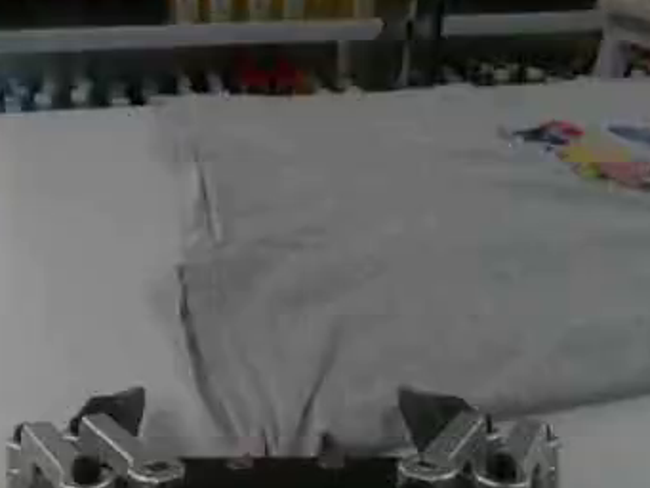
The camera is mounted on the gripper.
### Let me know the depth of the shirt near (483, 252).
34.7 centimeters

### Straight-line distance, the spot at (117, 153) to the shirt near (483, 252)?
26.0 centimeters

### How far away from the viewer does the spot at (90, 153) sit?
43.8 centimeters

